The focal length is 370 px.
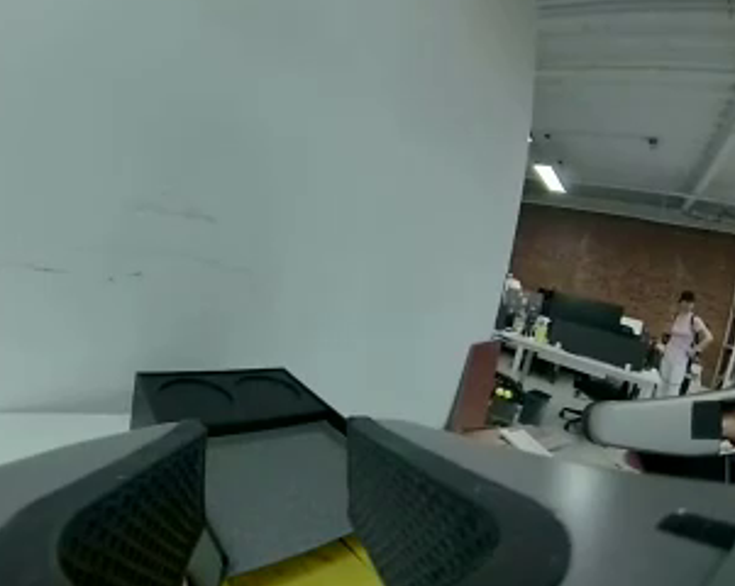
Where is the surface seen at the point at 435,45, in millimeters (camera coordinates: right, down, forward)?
(192, -590, 791)

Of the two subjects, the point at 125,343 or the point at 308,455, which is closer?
the point at 308,455

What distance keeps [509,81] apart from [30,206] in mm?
1493

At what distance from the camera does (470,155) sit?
41.86 inches

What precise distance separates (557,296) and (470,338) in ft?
8.096

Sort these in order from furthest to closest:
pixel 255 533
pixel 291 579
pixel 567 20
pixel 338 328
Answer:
pixel 567 20
pixel 338 328
pixel 291 579
pixel 255 533

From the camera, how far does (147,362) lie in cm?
42.9

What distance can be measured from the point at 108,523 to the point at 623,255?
244.01 inches

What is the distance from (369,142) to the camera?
676 mm

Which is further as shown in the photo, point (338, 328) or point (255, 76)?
point (338, 328)

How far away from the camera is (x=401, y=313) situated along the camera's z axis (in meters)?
0.940

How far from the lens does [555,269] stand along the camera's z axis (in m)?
5.412

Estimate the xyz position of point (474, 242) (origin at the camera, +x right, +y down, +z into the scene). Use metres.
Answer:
(0.360, -0.161, 1.239)

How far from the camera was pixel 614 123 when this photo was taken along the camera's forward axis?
313.7 centimetres

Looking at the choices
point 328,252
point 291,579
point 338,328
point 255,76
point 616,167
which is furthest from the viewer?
point 616,167

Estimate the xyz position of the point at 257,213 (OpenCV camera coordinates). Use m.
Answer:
(-0.158, -0.115, 0.509)

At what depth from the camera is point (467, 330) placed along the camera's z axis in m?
1.394

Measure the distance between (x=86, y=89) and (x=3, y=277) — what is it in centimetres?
22.3

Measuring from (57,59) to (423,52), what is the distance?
0.755m

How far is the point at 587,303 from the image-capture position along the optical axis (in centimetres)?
327.0

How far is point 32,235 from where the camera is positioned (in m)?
0.278

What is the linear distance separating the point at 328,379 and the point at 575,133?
407.0cm

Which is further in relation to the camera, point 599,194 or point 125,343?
point 599,194
